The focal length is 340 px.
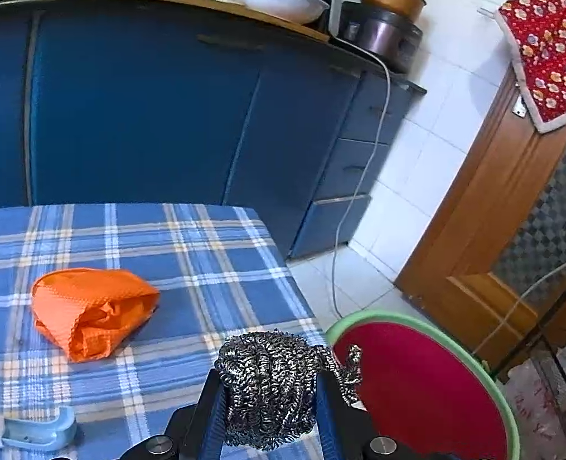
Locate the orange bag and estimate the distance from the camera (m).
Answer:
(90, 310), 0.188 m

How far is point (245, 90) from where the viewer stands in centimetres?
70.4

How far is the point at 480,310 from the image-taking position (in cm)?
112.8

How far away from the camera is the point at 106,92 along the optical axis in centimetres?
49.5

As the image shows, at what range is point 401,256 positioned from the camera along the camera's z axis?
140.2 centimetres

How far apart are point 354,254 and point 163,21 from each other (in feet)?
4.104

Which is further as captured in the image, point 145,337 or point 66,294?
point 145,337

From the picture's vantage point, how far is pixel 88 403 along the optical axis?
0.554 ft

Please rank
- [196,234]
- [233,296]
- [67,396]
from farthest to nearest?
[196,234]
[233,296]
[67,396]

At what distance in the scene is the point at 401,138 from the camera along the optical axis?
129.6cm

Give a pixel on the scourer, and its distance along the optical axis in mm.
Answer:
[269,388], 101 mm

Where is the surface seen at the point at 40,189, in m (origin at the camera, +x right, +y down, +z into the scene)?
(-0.421, -0.090, 0.496)

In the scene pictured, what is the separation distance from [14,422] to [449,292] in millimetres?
1349

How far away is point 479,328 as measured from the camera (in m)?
1.133

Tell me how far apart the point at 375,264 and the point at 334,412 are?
4.813ft

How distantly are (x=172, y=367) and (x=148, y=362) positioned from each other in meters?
0.018

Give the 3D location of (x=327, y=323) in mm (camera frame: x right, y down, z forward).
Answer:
(147, 308, 1105)

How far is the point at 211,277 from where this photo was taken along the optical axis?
30.1 centimetres

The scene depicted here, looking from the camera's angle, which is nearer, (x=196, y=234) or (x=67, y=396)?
(x=67, y=396)
